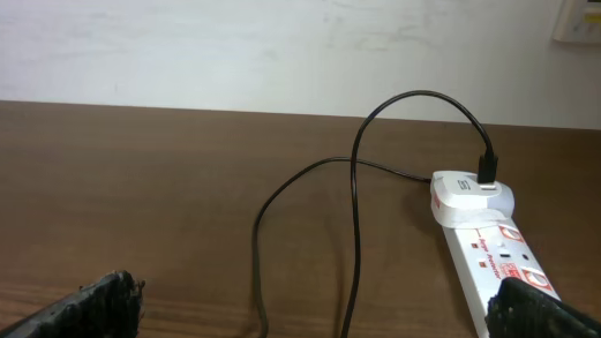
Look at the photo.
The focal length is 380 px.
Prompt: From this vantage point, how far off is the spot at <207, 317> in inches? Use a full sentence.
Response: In this image, the depth of the spot at <207, 317> is roughly 11.5 inches.

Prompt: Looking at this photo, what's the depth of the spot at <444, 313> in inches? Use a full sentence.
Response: Judging by eye, the spot at <444, 313> is 11.5 inches from the camera.

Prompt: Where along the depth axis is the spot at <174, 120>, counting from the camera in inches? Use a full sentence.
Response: The z-distance from the camera to the spot at <174, 120> is 23.7 inches.

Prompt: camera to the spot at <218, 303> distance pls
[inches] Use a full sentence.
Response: Seen from the camera, the spot at <218, 303> lies at a depth of 11.9 inches.

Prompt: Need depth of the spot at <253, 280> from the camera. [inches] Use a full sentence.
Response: The z-distance from the camera to the spot at <253, 280> is 12.7 inches.

